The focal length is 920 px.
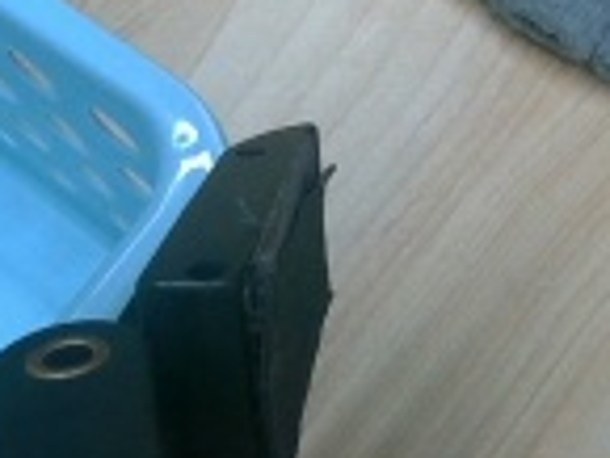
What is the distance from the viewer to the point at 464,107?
201 millimetres

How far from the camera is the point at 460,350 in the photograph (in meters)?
0.181

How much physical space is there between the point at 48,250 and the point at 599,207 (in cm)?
11.5

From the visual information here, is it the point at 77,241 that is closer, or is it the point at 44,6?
the point at 44,6

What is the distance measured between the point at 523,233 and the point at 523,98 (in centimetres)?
3.3

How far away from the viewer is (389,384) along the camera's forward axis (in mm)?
180

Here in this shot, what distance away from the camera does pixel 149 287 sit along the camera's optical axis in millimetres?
80

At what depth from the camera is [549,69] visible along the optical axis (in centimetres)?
20.3

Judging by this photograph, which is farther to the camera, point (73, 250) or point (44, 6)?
point (73, 250)

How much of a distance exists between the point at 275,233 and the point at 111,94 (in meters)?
0.038

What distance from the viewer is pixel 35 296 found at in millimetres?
194

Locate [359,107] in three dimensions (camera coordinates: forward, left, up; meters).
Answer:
(0.204, -0.013, 0.027)

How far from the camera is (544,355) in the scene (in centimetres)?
17.8

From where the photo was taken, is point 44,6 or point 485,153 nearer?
point 44,6

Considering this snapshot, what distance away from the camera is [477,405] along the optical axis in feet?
0.578

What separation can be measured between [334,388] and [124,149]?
0.239 ft

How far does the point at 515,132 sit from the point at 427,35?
3.2cm

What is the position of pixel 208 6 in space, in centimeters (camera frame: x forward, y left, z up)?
(21.8, 2.1, 5.2)

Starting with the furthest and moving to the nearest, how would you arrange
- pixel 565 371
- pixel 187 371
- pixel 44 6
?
1. pixel 565 371
2. pixel 44 6
3. pixel 187 371

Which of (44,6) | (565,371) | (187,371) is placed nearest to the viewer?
(187,371)

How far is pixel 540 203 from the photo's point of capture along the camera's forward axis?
19.0 cm

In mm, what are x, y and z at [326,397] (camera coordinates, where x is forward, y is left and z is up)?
(180, -5, -33)
